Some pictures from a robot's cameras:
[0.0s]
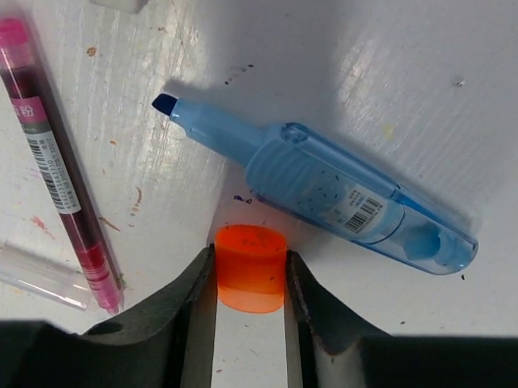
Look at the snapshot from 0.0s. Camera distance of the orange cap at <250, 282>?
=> 5.3in
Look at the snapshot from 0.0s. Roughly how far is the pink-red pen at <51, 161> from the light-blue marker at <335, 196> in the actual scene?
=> 3.5in
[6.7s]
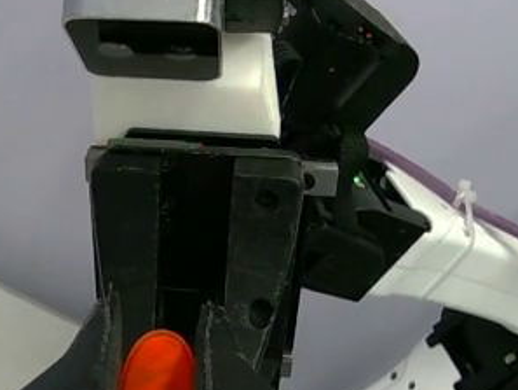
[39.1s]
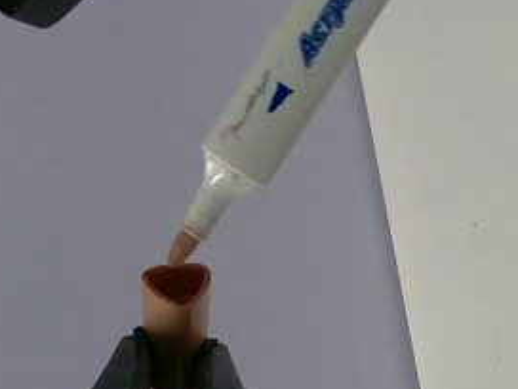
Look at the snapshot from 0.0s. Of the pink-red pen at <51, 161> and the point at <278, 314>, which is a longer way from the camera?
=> The point at <278, 314>
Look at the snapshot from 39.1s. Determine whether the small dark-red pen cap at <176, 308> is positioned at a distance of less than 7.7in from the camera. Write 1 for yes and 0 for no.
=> 1
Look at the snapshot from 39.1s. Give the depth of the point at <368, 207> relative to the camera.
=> 28.9in
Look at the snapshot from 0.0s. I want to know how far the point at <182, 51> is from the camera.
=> 4.2in
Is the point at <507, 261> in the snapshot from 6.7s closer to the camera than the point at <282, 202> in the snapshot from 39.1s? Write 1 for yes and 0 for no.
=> 1
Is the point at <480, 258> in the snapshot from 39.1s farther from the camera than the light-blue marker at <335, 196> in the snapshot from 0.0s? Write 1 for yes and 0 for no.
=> 1
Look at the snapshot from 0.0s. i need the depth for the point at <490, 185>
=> 4.9in
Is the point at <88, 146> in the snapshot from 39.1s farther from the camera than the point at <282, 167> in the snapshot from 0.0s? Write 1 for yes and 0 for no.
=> 1
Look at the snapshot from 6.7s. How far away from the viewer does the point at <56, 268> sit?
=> 32.7in
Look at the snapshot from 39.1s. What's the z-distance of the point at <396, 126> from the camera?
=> 27.0in
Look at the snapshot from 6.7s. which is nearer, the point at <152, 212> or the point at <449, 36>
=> The point at <152, 212>
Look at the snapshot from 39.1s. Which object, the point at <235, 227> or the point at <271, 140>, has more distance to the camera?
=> The point at <235, 227>
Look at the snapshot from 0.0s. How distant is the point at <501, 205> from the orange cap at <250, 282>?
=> 3.6in
